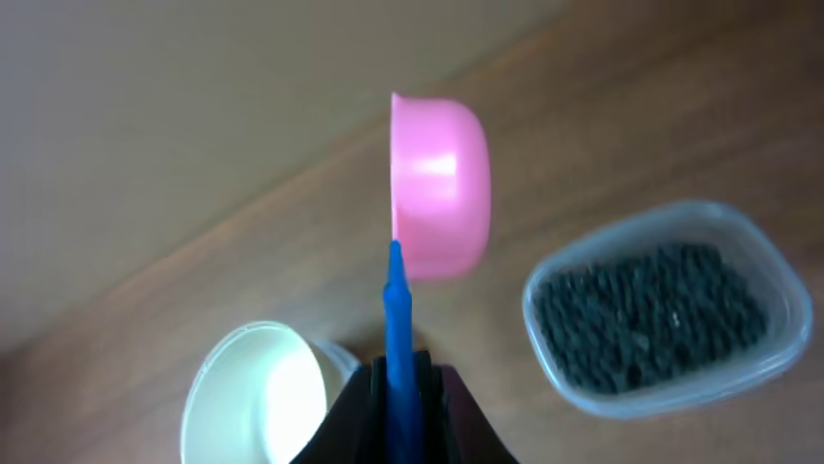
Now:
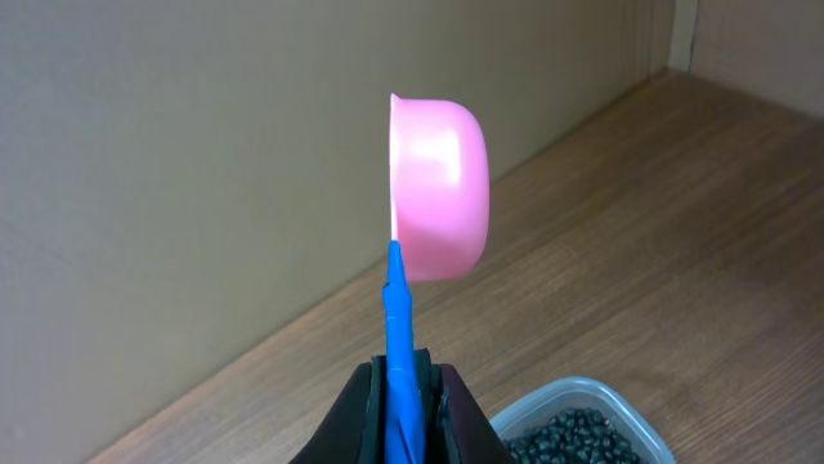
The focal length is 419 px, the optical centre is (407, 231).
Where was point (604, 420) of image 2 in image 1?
[719, 260]
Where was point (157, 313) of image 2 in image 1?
[236, 105]
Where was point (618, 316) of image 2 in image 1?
[768, 149]
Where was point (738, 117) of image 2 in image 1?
out of view
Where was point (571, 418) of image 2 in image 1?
[678, 254]
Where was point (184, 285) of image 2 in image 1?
[260, 76]
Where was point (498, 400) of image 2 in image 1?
[590, 227]
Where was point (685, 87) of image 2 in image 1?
out of view
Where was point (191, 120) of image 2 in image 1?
out of view
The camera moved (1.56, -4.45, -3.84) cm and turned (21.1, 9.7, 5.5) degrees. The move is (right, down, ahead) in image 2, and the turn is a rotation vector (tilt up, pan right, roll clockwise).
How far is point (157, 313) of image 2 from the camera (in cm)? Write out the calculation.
Same point in image 1: (236, 105)
Lens distortion: small
With the camera's turn undone = (236, 105) rotated by (-21.1, -9.7, -5.5) degrees = (149, 280)
Parallax in y = 280 − 313 = -33 px
Pixels from centre = 280 − 231 = 49 px
Depth = (focal length × move down − pixels from centre × move ahead) / parallax = (419 × (-4.45) − 49 × (-3.84)) / (-33) = (-1864.55 − (-188.16)) / (-33) = -1676.39 / (-33) = 50.8 cm
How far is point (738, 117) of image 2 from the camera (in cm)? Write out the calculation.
Same point in image 1: out of view, so can't triangulate
Depth by eye ≈ 52.1 cm
